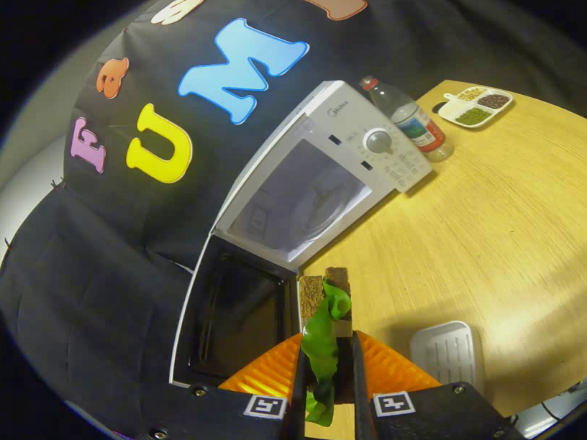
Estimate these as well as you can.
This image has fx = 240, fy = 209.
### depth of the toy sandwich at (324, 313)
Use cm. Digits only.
11.5

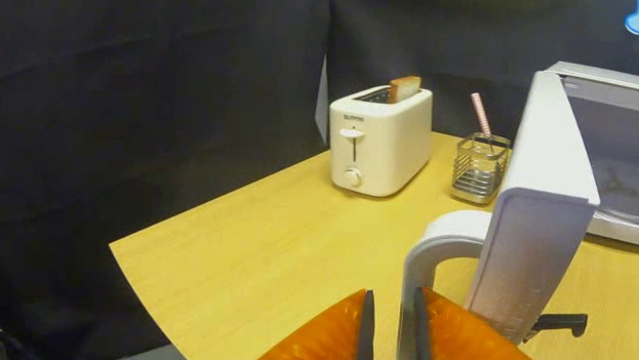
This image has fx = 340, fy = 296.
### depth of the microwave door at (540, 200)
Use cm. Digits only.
8.1

